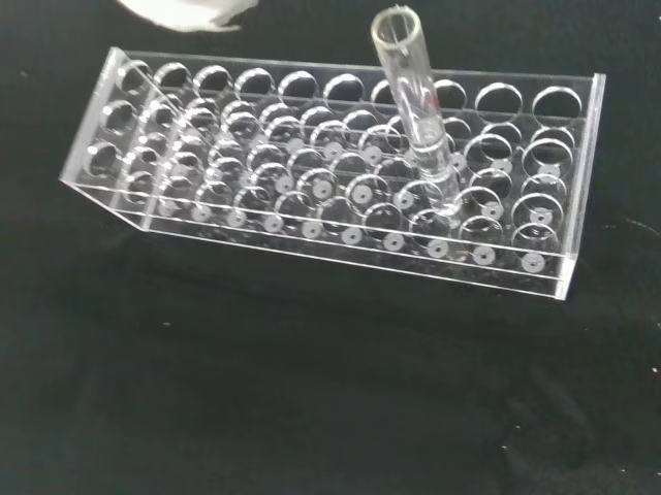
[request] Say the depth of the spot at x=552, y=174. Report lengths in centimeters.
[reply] 28.1 centimeters
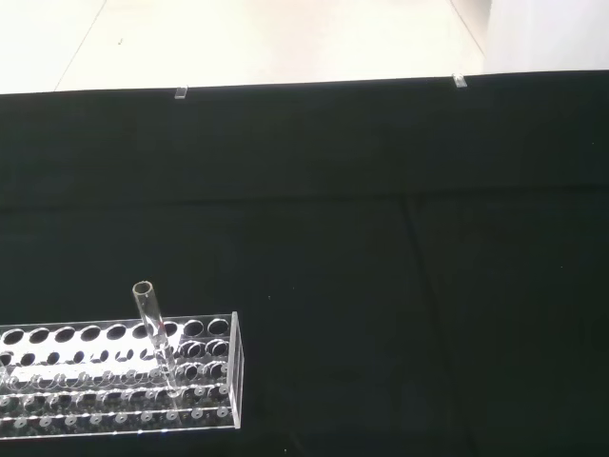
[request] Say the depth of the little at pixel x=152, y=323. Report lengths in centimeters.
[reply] 49.8 centimeters
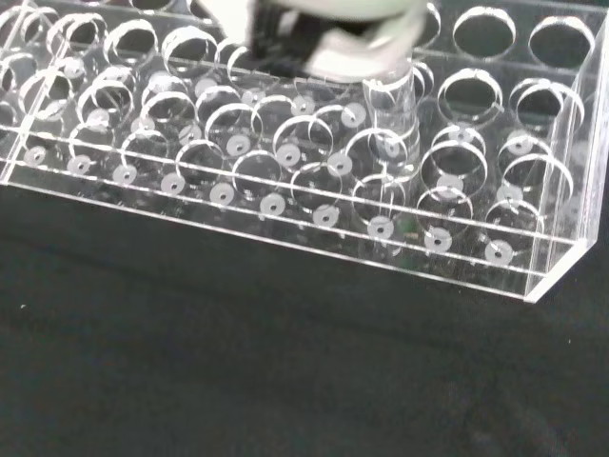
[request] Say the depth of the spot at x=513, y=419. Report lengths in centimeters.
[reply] 21.3 centimeters
